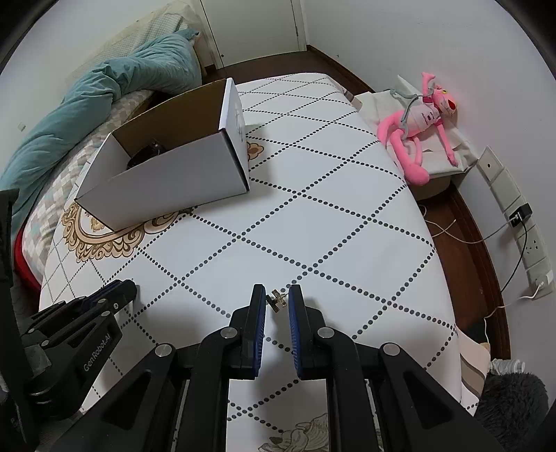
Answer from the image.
Which is nearer to the camera, would you say: the surface at (178, 344) or the surface at (378, 162)? Answer: The surface at (178, 344)
Give me the depth of the surface at (277, 218). Answer: 176 mm
what is distance between the surface at (397, 203) and the surface at (178, 344) Answer: 214 mm
is the surface at (397, 203) nearer to camera compared to the surface at (132, 125) Answer: Yes
For this image, is the surface at (169, 116) less than 300 mm away from the camera? Answer: Yes
Check whether the distance from the camera to the surface at (114, 229) is below 500 mm. Answer: Yes
